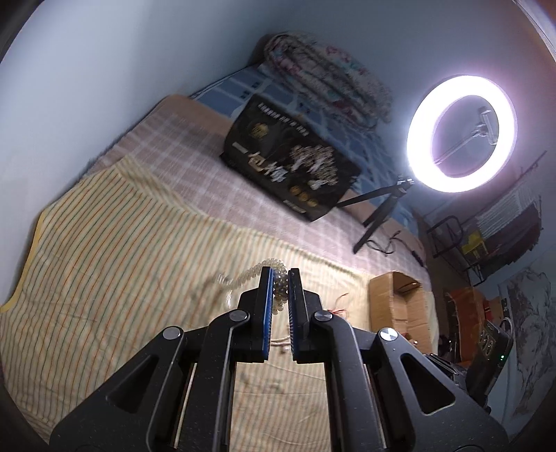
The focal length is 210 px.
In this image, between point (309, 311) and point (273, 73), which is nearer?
point (309, 311)

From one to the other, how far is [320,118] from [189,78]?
615 mm

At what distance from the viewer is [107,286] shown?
0.606 ft

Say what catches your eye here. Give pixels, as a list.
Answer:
- twisted white pearl necklace [279,290]

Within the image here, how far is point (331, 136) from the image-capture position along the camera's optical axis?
32.29 inches

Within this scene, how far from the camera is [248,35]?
1.872 feet

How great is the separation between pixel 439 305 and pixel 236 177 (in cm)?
182.4

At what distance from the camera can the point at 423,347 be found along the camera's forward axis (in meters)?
0.349

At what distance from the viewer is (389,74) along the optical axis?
1.112 meters

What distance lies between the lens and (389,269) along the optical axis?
502 millimetres

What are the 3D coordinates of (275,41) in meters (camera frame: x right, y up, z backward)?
(-0.015, 0.807, -0.729)

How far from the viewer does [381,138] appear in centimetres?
142.6

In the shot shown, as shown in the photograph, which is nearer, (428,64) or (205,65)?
(205,65)

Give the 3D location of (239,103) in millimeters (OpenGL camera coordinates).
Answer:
(-125, 367, -602)

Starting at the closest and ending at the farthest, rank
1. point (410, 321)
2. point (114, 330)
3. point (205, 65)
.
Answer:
1. point (114, 330)
2. point (410, 321)
3. point (205, 65)

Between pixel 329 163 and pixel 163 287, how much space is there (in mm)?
322

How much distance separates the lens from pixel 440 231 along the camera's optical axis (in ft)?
6.654

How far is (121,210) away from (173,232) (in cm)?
8.5
